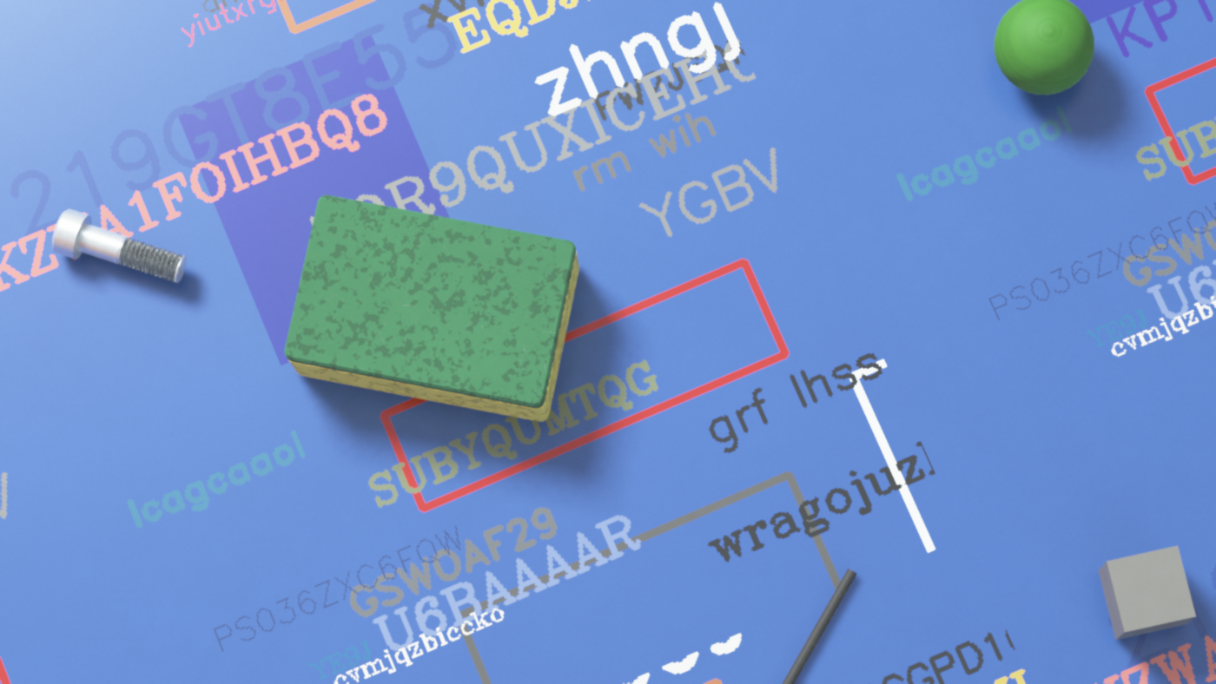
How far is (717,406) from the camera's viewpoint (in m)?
1.267

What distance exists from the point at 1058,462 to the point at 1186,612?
0.082m

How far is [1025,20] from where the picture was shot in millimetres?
1255

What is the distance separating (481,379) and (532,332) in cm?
2.7

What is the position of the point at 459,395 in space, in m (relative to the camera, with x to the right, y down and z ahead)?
(-0.058, 0.021, 1.242)

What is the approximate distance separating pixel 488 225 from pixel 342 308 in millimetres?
78

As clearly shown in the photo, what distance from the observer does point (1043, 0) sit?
4.132 ft

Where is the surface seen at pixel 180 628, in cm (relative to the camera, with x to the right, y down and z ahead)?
(-16.9, 11.3, 125.7)

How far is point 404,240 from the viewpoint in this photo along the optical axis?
1.246m

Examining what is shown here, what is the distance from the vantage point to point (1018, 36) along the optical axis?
1.255 metres

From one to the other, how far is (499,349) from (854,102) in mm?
181

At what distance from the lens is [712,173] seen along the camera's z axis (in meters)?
1.285

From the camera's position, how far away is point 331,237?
4.094 feet

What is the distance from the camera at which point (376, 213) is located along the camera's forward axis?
49.17 inches

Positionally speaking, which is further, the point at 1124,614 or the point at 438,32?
the point at 438,32

